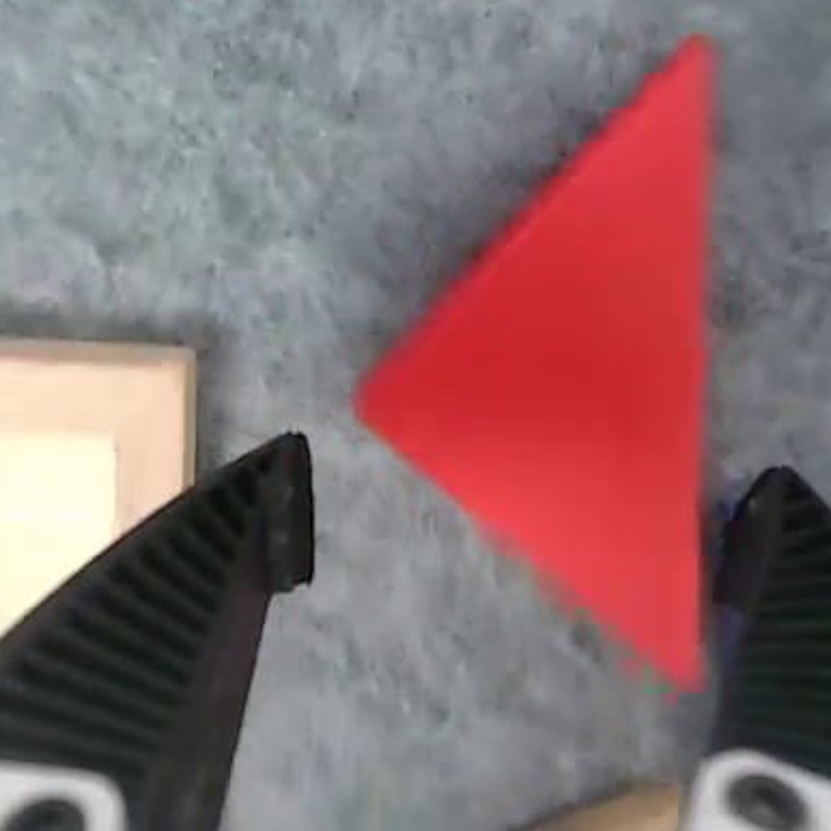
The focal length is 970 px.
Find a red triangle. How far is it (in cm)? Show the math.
Location: (543, 395)
Edge pixels: (389, 356), (705, 363)
Size in pixels = sqrt((705 - 389)^2 + (363 - 356)^2) = 316 px
True size ≈ 4.5 cm
Distance = focal length * true size / size in pixels = 970 * 4.5 / 316 = 13.8 cm
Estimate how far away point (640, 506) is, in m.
0.14
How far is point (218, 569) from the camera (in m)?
0.10
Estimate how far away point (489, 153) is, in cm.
13.6
